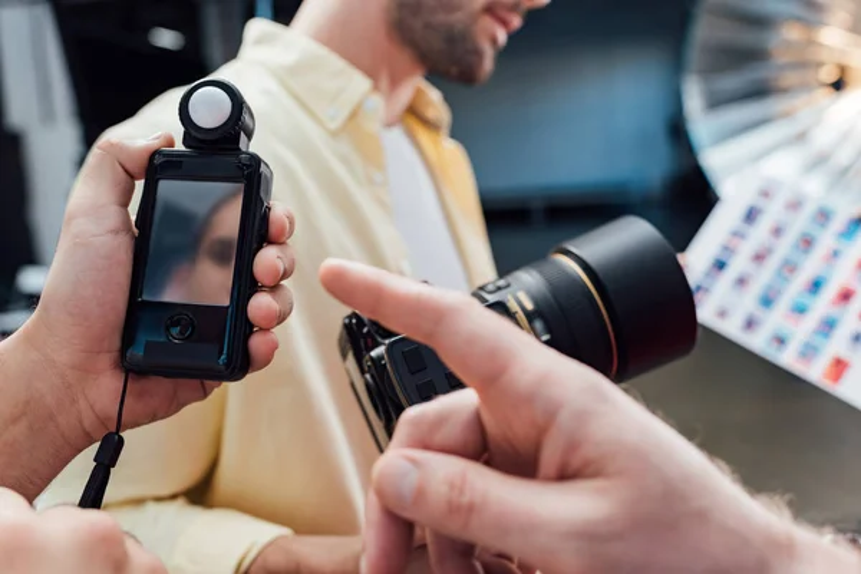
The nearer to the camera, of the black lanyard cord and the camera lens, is the black lanyard cord.
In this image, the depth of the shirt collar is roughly 0.884 metres.
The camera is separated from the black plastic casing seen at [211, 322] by 0.584 metres.
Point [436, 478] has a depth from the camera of 0.429 metres.
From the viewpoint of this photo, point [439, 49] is 1.003 metres away.
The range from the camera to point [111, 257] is 0.600 metres.
